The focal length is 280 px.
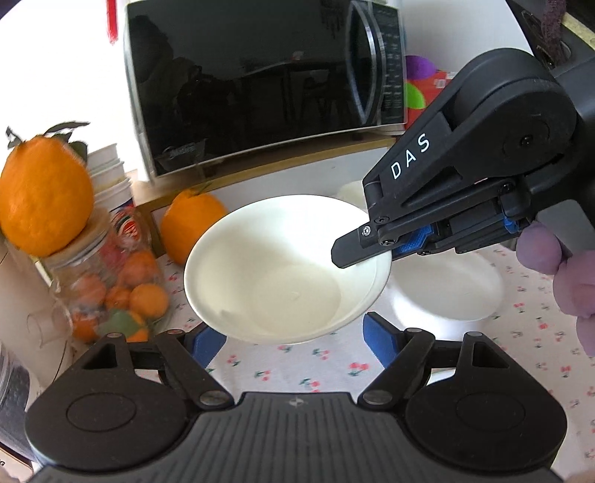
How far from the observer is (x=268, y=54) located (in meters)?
0.31

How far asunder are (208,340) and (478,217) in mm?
140

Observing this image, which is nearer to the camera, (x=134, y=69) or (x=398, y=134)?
(x=134, y=69)

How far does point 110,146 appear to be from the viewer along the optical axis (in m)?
0.27

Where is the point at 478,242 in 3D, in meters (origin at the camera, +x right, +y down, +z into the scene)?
(0.099, -0.005, 0.126)

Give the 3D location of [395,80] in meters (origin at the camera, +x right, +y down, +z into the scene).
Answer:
(0.184, -0.317, 0.416)

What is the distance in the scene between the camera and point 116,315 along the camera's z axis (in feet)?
0.71

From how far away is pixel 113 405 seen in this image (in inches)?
1.89

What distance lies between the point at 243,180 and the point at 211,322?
34.2 centimetres

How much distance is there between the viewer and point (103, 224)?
0.21 meters

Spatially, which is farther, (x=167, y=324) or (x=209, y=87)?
(x=209, y=87)

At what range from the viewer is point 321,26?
313mm

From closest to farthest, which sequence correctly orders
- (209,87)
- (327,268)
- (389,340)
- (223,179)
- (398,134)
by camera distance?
1. (389,340)
2. (327,268)
3. (209,87)
4. (223,179)
5. (398,134)

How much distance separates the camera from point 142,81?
0.807 ft

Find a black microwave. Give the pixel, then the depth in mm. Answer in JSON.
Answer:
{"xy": [260, 74], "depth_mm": 319}

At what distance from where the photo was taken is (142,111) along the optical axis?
0.870 ft

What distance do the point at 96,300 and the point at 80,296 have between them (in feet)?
0.06

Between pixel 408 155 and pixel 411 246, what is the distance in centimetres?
7.3

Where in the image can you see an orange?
(43, 193)
